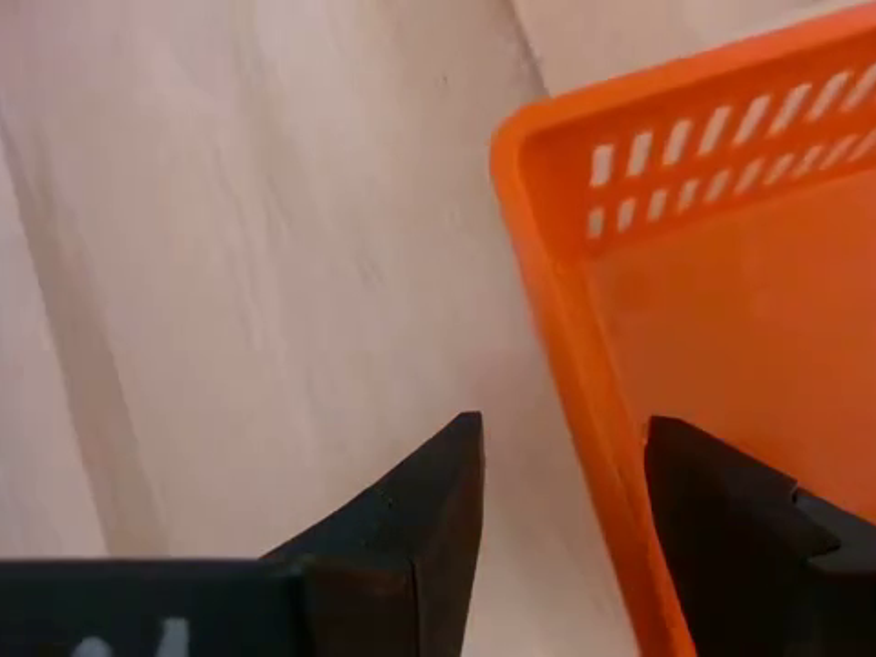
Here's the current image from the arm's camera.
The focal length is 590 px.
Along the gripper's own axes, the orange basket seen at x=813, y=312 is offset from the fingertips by 6.1 cm to the right, 1.0 cm up and 4.1 cm forward.
